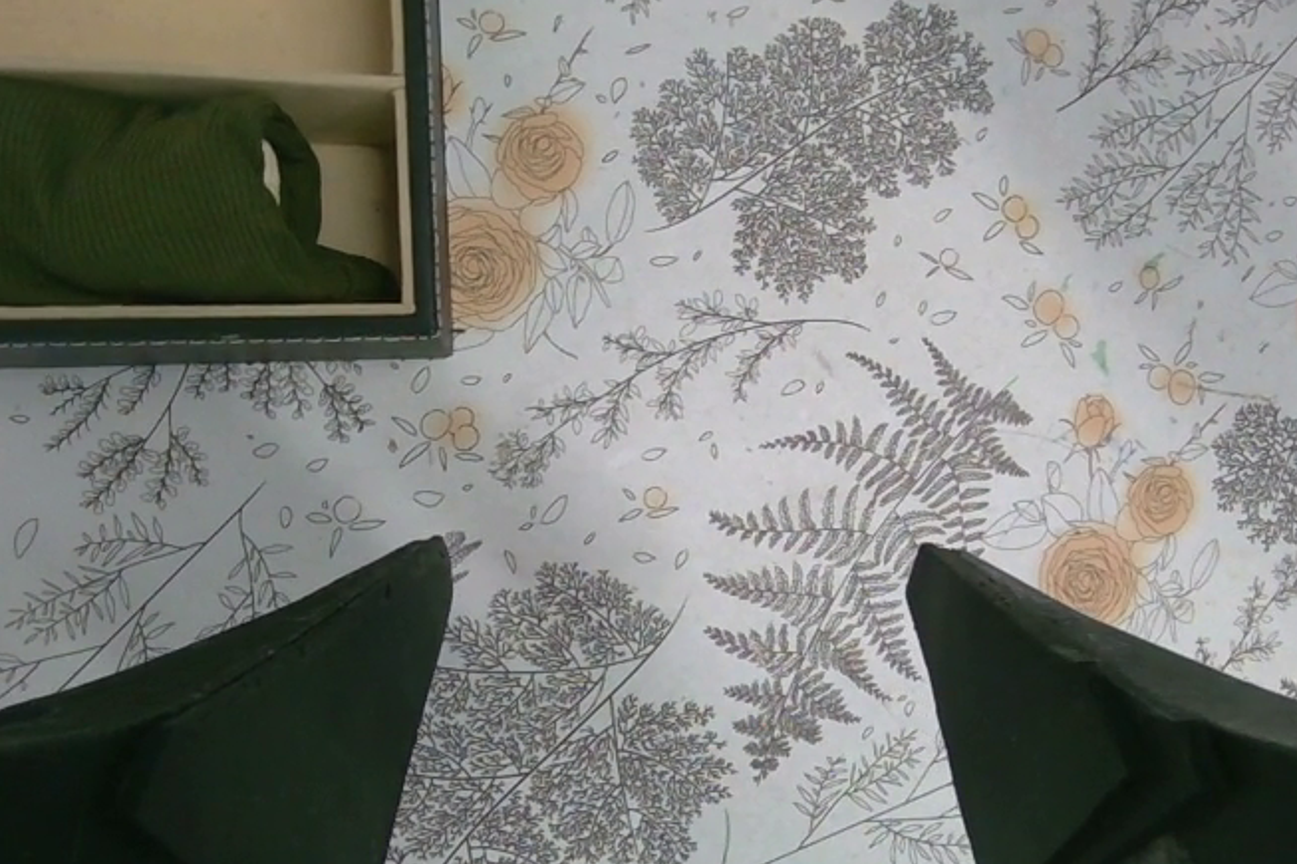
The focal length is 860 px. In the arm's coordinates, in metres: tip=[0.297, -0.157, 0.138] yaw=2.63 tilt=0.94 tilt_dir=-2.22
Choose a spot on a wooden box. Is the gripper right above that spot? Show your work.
Wooden box: at (320, 40)
Where the gripper would land: (612, 541)
Error right in the image ~ -0.090 m
Error up in the image ~ 0.150 m
Image right, in the arm's axes = (cos(yaw), sin(yaw)) = (cos(2.63), sin(2.63)) = (-0.872, 0.490)
Image up, in the arm's axes = (-sin(yaw), cos(yaw)) = (-0.490, -0.872)
Move = error right * image right + error up * image up = -0.090 * (-0.872, 0.490) + 0.150 * (-0.490, -0.872) = (0.005, -0.175) m
New position = tip + move = (0.297, -0.157) + (0.005, -0.175) = (0.302, -0.332) m
Length of the move = sqrt(0.005**2 + (-0.175)**2) = 0.175 m
Lined up (within 0.02 m)? 0.175 >= 0.02, so no
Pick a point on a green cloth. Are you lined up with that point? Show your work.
Green cloth: at (58, 195)
Where the gripper would land: (612, 541)
Error right in the image ~ -0.133 m
Error up in the image ~ 0.082 m
Image right, in the arm's axes = (cos(yaw), sin(yaw)) = (cos(2.63), sin(2.63)) = (-0.872, 0.490)
Image up, in the arm's axes = (-sin(yaw), cos(yaw)) = (-0.490, -0.872)
Move = error right * image right + error up * image up = -0.133 * (-0.872, 0.490) + 0.082 * (-0.490, -0.872) = (0.076, -0.137) m
New position = tip + move = (0.297, -0.157) + (0.076, -0.137) = (0.373, -0.294) m
Length of the move = sqrt(0.076**2 + (-0.137)**2) = 0.157 m
Lined up (within 0.02 m)? 0.157 >= 0.02, so no
